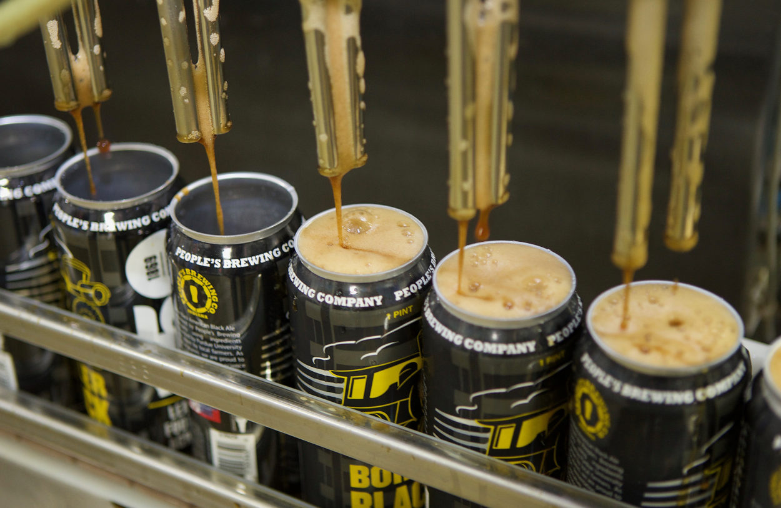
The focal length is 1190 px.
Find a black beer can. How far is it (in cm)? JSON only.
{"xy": [237, 308], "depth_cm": 53.6}
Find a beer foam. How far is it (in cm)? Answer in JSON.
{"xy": [665, 324], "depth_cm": 46.6}
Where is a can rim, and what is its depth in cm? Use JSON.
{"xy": [653, 367], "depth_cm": 44.4}
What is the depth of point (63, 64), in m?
0.556
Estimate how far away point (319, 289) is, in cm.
50.4
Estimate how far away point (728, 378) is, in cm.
45.0
